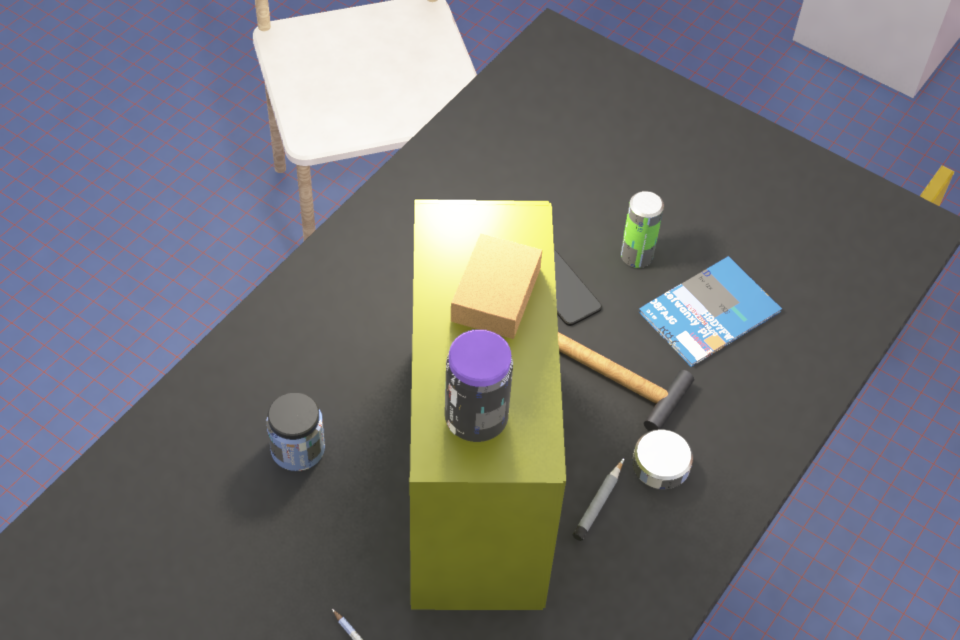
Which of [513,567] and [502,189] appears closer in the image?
[513,567]

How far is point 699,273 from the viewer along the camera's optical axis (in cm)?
234.2

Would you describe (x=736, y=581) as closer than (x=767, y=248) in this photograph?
No

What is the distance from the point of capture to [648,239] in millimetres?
2293

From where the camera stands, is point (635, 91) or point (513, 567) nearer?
point (513, 567)

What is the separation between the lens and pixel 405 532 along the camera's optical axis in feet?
6.756

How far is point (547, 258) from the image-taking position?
191.4cm

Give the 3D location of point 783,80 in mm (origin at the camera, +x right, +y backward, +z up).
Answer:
(790, -3793, 623)

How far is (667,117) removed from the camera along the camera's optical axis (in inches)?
100.63

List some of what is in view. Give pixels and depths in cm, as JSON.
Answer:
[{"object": "jar", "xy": [295, 431], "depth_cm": 203.6}]

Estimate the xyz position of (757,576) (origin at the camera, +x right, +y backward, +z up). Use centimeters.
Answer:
(56.2, -295.0, -51.9)

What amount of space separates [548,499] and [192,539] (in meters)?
0.575

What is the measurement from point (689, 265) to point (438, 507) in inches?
30.85

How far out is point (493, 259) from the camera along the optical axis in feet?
6.098

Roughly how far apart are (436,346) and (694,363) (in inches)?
22.52

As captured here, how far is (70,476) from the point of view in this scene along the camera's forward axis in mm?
2094

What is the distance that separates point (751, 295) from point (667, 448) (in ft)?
1.126

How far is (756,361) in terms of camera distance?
2.254 m
